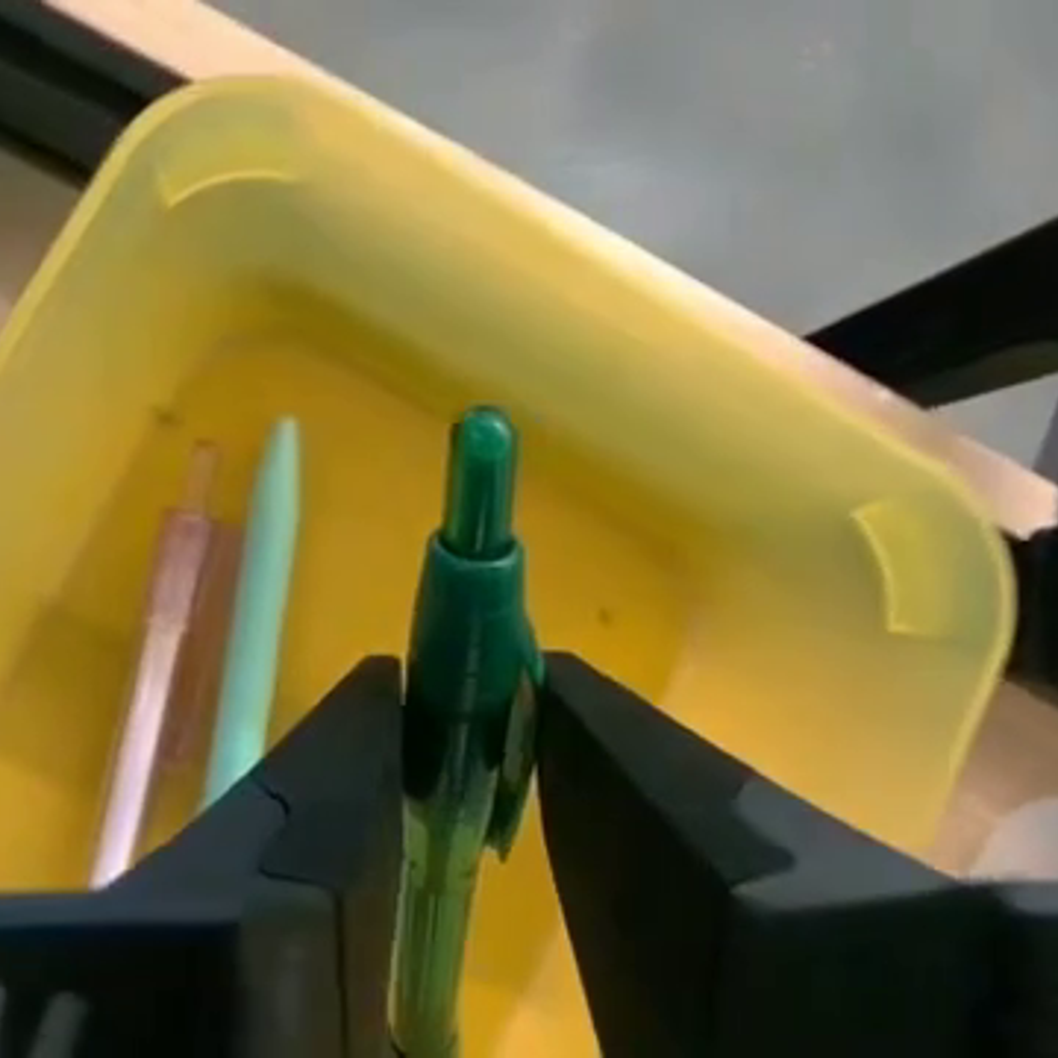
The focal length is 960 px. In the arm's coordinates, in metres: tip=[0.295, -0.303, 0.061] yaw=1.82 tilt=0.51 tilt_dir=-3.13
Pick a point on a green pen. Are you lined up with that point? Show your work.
Green pen: at (456, 662)
Spot straight below the gripper: (479, 696)
Offset right in the image: about -0.006 m
Offset up in the image: about 0.004 m
Image right, in the arm's axes = (cos(yaw), sin(yaw)) = (cos(1.82), sin(1.82)) = (-0.247, 0.969)
Image up, in the arm's axes = (-sin(yaw), cos(yaw)) = (-0.969, -0.247)
Move = offset right * image right + offset up * image up = -0.006 * (-0.247, 0.969) + 0.004 * (-0.969, -0.247) = (-0.002, -0.007) m
Goal = tip + move = (0.295, -0.303) + (-0.002, -0.007) = (0.293, -0.310) m
Distance to move = sqrt((-0.002)^2 + (-0.007)^2) = 0.007 m
Lined up (within 0.02 m)? 0.007 < 0.02, so yes
